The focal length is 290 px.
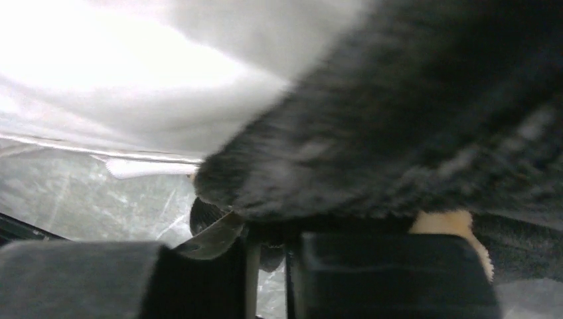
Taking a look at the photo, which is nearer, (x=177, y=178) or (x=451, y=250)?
(x=451, y=250)

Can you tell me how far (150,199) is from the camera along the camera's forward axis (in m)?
0.256

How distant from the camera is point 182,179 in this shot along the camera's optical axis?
0.823ft

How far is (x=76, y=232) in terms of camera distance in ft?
0.868

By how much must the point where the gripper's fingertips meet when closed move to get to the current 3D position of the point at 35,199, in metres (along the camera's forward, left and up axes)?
(0.121, 0.232, -0.021)

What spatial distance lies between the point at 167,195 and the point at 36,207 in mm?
133

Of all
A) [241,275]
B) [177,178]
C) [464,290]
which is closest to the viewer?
[464,290]

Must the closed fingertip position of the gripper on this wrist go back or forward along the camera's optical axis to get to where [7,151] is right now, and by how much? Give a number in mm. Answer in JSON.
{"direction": "forward", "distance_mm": 124}

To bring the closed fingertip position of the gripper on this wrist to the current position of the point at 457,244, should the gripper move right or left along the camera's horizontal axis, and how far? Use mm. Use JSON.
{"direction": "right", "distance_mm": 26}

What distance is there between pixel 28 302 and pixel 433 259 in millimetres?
43

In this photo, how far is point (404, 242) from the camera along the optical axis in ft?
0.109

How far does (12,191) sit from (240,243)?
0.317 meters

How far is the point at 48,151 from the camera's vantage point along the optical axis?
26.8 centimetres

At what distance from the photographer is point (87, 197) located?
0.263m

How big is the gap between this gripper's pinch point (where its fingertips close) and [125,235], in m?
0.185

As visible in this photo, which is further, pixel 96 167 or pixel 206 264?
pixel 96 167

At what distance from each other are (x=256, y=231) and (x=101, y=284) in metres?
0.071

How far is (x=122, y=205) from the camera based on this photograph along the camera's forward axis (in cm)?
25.9

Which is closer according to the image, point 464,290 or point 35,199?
point 464,290

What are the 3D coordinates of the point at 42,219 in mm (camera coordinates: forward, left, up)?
(269, 230, -58)

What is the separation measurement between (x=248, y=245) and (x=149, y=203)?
0.200 m

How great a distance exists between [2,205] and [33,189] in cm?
3.6

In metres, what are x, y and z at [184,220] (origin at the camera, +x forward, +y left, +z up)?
(0.251, 0.089, -0.054)

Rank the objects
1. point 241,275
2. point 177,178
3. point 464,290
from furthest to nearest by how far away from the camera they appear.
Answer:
point 177,178, point 241,275, point 464,290

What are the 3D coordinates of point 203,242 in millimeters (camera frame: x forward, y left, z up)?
(77, 22, -23)

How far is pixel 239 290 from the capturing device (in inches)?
2.84

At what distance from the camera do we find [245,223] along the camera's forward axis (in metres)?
0.094
